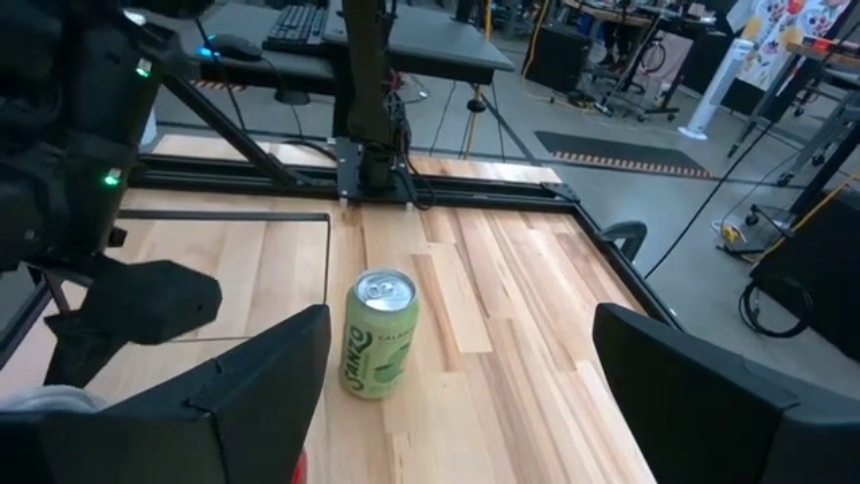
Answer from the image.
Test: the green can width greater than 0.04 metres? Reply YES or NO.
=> YES
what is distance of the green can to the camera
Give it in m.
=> 0.371 metres
